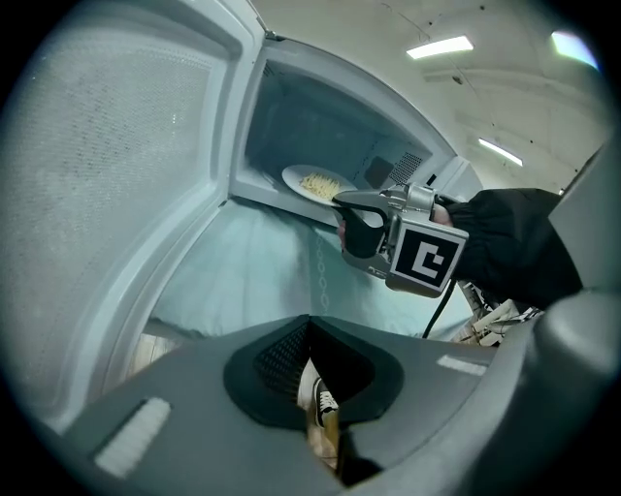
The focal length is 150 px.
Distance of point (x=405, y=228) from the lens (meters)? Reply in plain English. The camera is separated from point (x=405, y=228) by 0.121m.
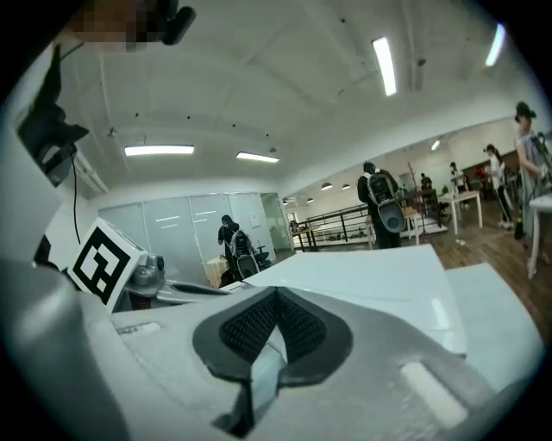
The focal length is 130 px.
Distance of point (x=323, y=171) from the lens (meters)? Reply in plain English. The camera is separated from point (x=323, y=171) by 3.595m.
